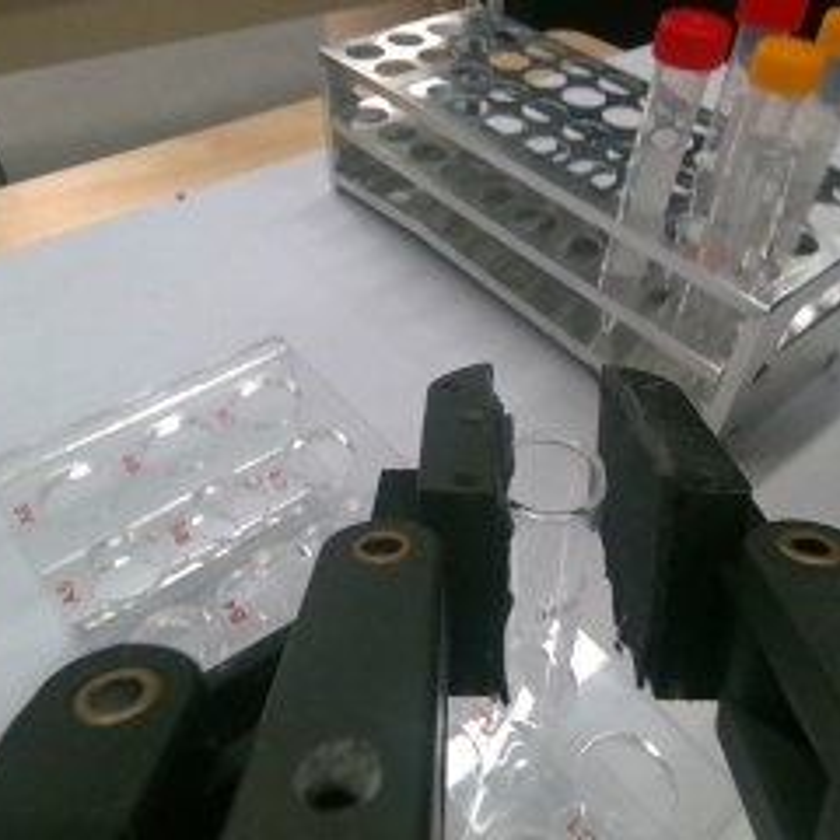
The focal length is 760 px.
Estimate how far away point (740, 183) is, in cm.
25.2
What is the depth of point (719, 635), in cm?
6.8
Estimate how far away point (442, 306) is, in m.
0.335
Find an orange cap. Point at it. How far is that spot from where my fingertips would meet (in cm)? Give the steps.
Where the fingertips would meet: at (536, 433), depth ~ 11.2 cm
Orange cap: at (785, 68), depth ~ 22.4 cm
Ahead = object depth - fingertip depth = 22.4 - 11.2 = 11.2 cm
Right of the fingertips ~ 8.4 cm
Down from the fingertips ~ -10.6 cm
Total distance = sqrt(ahead**2 + right**2 + down**2) = sqrt(11.2**2 + 8.4**2 + (-10.6)**2) = 17.6 cm
